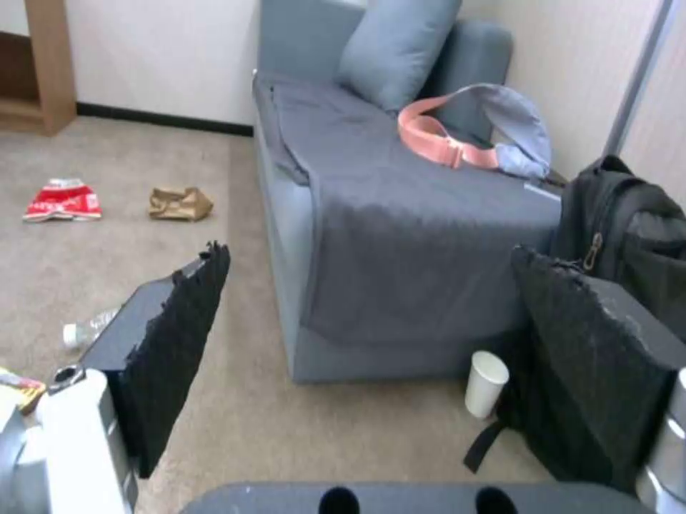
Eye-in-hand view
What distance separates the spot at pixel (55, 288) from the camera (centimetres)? 75.9
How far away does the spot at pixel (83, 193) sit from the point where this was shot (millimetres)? 1009
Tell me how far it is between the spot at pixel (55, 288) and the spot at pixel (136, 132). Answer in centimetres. 105.9
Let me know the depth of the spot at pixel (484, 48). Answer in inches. 44.6
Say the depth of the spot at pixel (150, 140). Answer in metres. 1.585
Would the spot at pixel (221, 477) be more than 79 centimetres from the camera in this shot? No
